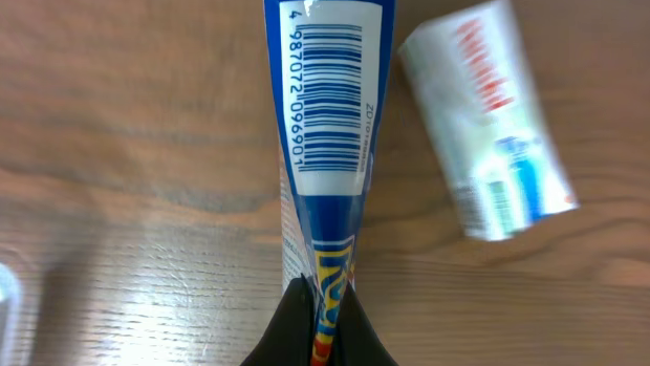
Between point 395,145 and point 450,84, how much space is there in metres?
0.045

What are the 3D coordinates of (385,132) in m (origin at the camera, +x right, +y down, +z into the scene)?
(0.035, -0.030, 0.201)

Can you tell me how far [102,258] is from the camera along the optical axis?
0.176 metres

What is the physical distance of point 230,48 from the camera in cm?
18.6

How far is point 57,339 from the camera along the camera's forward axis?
6.79 inches

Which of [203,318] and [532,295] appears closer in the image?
[203,318]

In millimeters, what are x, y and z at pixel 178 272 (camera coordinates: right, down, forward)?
(-79, 48, 182)

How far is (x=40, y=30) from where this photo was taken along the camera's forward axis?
170 millimetres

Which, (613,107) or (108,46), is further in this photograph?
(613,107)

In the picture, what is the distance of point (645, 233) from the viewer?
0.233 meters

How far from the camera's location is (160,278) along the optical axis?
18.1 cm

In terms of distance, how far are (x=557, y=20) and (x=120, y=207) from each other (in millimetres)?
289

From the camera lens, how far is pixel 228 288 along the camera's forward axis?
0.187m

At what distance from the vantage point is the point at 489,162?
17.8 centimetres

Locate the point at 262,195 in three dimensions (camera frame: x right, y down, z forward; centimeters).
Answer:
(-3.5, 0.7, 18.9)

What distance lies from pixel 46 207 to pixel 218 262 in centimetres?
9.1

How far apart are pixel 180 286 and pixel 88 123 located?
0.099 meters

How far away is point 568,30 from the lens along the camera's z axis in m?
0.222

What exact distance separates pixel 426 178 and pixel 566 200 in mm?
75

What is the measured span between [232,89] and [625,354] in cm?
30.5

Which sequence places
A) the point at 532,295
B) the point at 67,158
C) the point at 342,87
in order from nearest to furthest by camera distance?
1. the point at 342,87
2. the point at 67,158
3. the point at 532,295

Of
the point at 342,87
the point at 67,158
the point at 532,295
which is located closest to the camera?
the point at 342,87
